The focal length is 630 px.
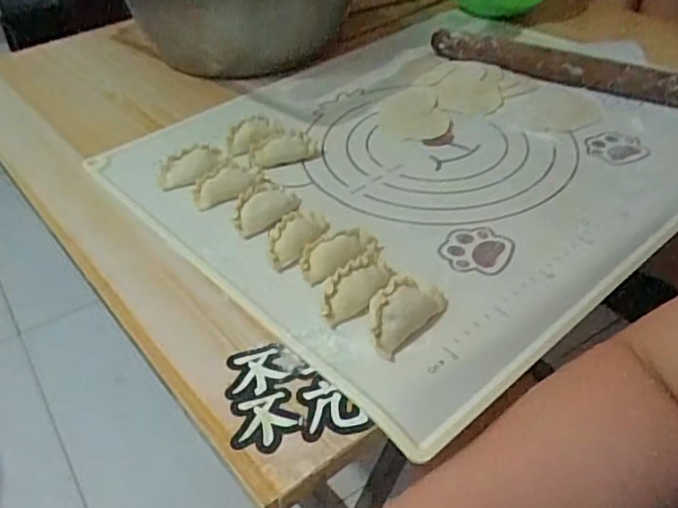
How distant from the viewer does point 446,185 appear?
1.656 feet

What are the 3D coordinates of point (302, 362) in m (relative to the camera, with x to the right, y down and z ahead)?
(-0.021, 0.063, 0.368)

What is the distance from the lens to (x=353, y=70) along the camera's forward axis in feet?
2.24

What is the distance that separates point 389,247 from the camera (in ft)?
1.47

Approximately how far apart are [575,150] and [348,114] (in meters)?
0.21

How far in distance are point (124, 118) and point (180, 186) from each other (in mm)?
168

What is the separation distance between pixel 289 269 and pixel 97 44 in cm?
52.5

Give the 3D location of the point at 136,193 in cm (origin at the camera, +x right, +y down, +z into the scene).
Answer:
(-16.4, -4.9, 51.3)

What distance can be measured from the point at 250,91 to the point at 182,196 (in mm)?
199

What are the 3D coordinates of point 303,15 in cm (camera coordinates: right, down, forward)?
(-3.8, -25.7, 68.4)

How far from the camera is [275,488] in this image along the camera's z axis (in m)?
0.31

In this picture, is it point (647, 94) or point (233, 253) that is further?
point (647, 94)

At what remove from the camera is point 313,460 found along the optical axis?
1.047 ft

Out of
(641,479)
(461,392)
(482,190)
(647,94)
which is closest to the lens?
(641,479)

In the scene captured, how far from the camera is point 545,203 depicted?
477 mm

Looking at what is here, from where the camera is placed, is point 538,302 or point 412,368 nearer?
point 412,368

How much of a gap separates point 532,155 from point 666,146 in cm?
10.9

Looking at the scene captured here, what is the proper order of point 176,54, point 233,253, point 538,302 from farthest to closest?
point 176,54 → point 233,253 → point 538,302

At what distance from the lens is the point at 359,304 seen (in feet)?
1.29

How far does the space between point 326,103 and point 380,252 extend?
237 mm

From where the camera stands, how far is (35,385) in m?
1.05

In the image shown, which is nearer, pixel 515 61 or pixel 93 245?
pixel 93 245

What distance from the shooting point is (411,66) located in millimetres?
668
